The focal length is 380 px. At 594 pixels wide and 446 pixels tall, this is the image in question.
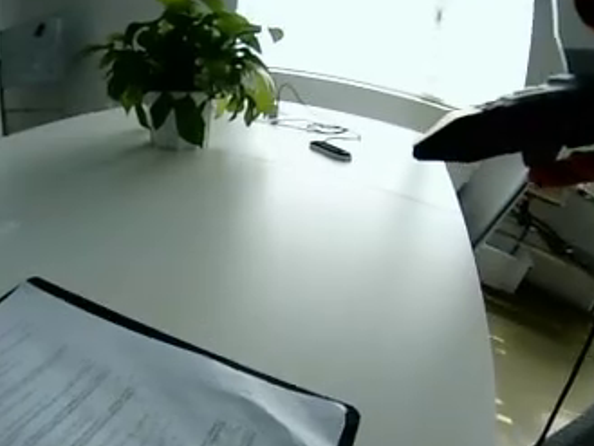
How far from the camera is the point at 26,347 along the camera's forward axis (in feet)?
0.697

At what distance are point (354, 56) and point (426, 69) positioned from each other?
0.433 m

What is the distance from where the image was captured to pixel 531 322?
1782 millimetres

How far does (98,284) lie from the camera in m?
0.309

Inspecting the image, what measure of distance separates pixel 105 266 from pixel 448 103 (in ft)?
7.304

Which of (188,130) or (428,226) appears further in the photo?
(188,130)

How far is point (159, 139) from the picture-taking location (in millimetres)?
738

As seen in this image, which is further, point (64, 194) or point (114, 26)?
point (114, 26)

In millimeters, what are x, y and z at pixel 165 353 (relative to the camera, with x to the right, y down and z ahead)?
(-91, 89, 241)

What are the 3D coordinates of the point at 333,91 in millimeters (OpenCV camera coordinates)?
(240, -790, 2191)

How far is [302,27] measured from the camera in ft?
7.037

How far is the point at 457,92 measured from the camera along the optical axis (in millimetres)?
2062

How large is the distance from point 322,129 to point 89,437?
44.66 inches

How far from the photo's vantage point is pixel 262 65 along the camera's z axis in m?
0.757

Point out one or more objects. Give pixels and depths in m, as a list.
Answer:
- potted plant (181, 56): 0.649 m

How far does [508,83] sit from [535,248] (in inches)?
37.44

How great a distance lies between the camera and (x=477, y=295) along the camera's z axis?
0.414 m

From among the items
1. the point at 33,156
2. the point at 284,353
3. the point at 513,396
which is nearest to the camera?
the point at 284,353
